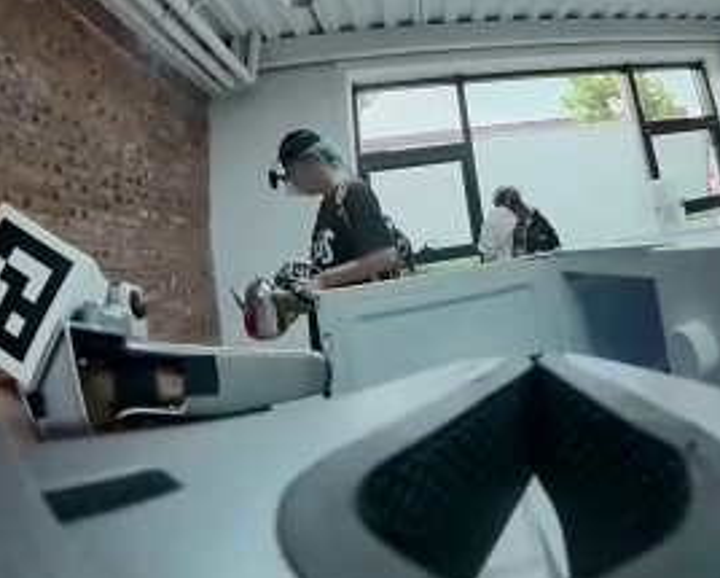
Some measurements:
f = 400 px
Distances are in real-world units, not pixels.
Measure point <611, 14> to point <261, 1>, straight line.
2.41 m

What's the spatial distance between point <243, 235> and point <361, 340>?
2.47 m

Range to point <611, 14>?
2.00 m

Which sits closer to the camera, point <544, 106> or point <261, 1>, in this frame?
Point <261, 1>

